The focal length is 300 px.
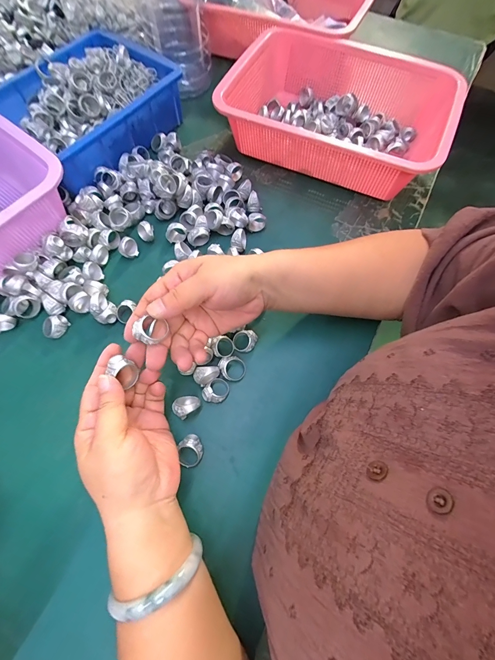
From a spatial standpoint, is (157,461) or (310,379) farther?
(310,379)

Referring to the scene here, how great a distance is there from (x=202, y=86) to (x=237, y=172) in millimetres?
216

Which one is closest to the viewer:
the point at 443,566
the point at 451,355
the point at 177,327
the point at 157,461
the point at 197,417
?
the point at 443,566

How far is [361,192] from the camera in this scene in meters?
0.423

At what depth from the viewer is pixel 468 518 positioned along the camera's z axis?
148 mm

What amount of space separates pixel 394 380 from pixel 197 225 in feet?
0.957

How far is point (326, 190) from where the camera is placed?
43.4 cm

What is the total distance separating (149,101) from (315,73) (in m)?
0.274

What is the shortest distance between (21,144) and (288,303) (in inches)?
14.10

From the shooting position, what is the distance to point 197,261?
0.837 feet

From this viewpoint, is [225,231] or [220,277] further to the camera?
[225,231]

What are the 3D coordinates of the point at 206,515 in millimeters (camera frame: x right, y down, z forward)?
(-38, 171, 275)

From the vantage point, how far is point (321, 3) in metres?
0.594

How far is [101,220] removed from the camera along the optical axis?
15.39 inches

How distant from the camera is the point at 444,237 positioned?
0.272 m

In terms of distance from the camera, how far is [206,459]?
0.292 metres

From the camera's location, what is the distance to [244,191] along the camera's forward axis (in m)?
0.408

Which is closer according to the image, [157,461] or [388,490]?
[388,490]

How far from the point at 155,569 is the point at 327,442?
0.144 metres

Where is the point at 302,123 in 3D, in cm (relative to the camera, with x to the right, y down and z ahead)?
(8.3, -31.4, 45.2)

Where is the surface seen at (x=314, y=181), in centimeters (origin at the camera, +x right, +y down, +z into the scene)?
(9.9, -21.8, 43.6)

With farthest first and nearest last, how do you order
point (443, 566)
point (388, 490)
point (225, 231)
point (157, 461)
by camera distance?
point (225, 231), point (157, 461), point (388, 490), point (443, 566)

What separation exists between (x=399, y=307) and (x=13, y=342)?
0.426 meters
